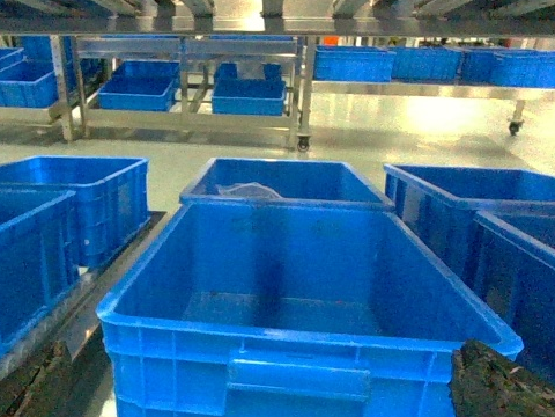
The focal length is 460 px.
> How far to the left or right of where the gripper is pointing is the blue crate located at column 281, row 339? Tell me briefly.
About 1.4 inches right.
> The blue crate located at column 281, row 339 — depth? Tell me briefly.
It's roughly 13.0 inches from the lens.
